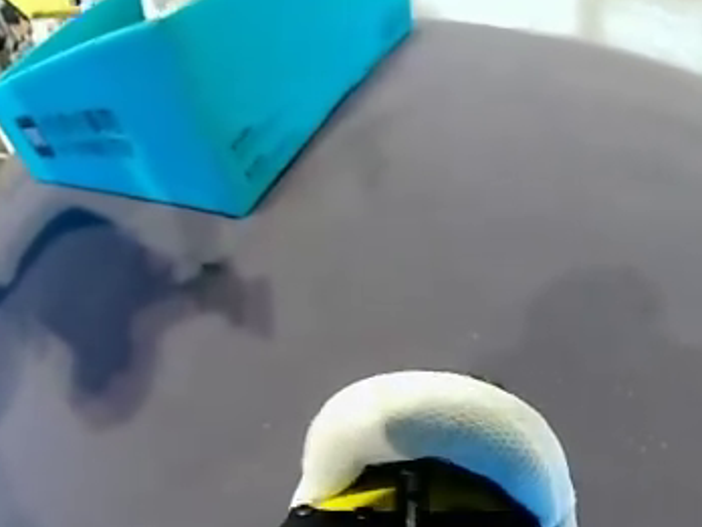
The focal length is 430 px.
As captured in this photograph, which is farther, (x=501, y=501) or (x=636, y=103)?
(x=636, y=103)

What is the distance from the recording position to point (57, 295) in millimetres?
275

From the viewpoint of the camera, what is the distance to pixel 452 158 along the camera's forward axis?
26.3cm

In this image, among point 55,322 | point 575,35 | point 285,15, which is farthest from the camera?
point 575,35

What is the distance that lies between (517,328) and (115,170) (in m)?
0.30

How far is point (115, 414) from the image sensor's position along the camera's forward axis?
20.4cm

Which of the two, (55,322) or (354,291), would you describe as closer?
(354,291)

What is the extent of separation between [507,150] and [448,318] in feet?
0.43

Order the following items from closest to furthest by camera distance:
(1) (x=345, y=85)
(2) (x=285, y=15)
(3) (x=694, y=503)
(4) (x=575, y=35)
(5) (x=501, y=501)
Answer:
(5) (x=501, y=501) < (3) (x=694, y=503) < (2) (x=285, y=15) < (1) (x=345, y=85) < (4) (x=575, y=35)

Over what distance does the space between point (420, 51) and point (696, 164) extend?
263 millimetres

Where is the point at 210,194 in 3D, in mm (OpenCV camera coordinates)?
(-91, -45, 262)

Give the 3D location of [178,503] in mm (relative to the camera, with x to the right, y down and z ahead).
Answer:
(-87, 110, 168)

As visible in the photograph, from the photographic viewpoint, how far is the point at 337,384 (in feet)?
0.62

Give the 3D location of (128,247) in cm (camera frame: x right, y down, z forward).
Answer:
(-16.4, -1.5, 28.2)

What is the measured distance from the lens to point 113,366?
22.3 centimetres

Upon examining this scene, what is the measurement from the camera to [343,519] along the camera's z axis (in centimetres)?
7.9

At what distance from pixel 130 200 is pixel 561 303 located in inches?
12.67

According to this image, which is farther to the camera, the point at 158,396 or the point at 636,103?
the point at 636,103

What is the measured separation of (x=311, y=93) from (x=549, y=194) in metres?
0.18

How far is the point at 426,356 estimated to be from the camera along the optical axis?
0.19 m

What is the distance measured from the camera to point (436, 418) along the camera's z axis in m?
0.09

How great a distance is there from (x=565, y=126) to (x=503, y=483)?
0.881ft

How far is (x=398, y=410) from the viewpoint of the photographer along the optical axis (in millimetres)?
91
